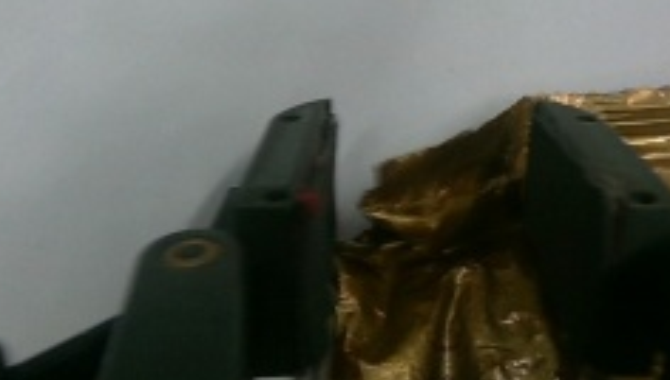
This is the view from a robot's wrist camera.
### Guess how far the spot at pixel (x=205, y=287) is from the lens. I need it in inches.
2.5 in

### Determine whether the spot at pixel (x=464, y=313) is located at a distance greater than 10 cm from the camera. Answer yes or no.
No

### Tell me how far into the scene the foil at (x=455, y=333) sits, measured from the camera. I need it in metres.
0.080 m

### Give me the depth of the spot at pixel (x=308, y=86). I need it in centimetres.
11.9 cm

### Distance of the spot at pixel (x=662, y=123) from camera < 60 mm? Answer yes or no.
No

